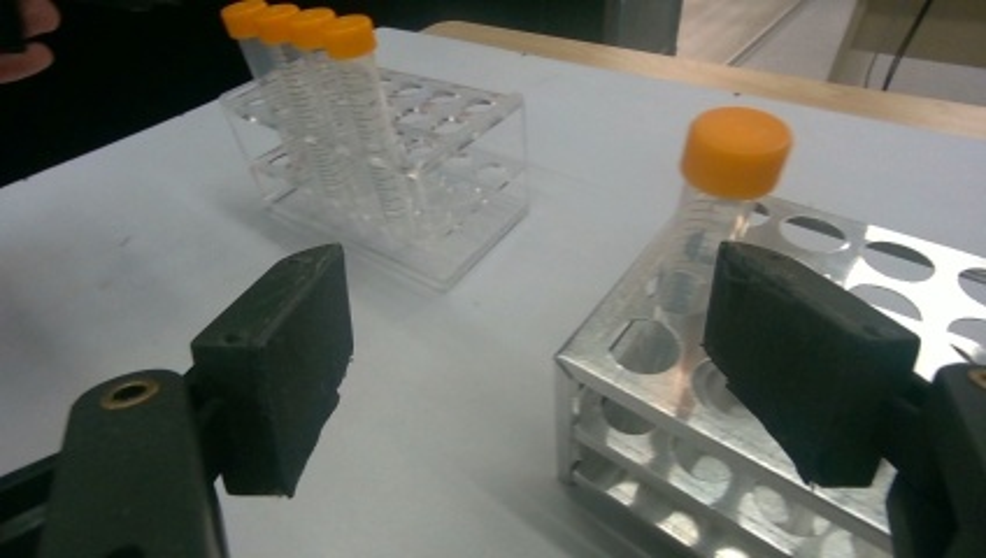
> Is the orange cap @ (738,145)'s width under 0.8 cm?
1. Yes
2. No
2. No
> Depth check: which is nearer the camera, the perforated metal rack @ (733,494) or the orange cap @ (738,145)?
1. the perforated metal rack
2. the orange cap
2. the orange cap
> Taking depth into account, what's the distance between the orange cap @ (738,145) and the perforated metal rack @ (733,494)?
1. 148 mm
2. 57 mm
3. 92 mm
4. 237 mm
3. 92 mm
